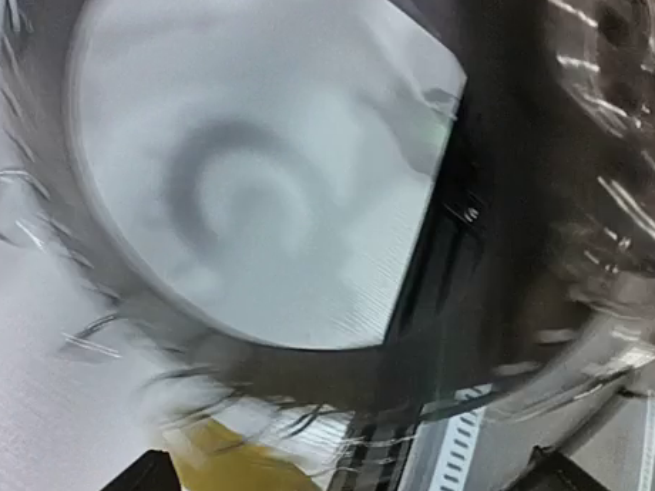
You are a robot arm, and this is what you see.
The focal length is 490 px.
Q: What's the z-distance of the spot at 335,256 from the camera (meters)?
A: 0.402 m or so.
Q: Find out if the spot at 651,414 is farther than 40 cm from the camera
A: yes
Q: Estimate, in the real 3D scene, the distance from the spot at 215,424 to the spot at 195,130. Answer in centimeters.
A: About 22.6 cm apart.
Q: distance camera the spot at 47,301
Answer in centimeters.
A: Close to 28.2 cm.
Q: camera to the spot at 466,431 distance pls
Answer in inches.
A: About 16.0 in from the camera.
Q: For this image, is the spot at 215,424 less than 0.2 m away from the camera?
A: no
